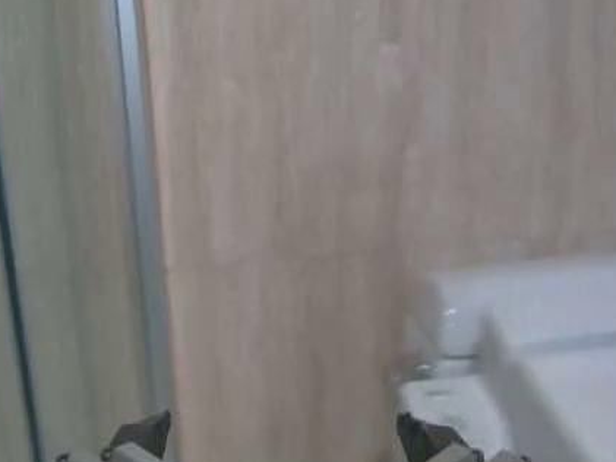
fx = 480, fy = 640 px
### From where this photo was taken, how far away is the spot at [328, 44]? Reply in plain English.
Its depth is about 71.4 cm.

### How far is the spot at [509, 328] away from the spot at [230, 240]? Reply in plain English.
Straight line: 40.1 cm.

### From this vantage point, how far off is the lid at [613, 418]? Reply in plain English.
The lid at [613, 418] sits about 41.7 cm away.

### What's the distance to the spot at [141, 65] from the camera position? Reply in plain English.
The depth is 67.5 cm.

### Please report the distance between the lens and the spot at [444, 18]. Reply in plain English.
Approximately 72.2 cm.

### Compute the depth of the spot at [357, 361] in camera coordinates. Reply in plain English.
About 76.1 cm from the camera.

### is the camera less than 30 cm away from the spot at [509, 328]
No

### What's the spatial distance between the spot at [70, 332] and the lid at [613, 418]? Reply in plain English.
It's about 67.8 cm.

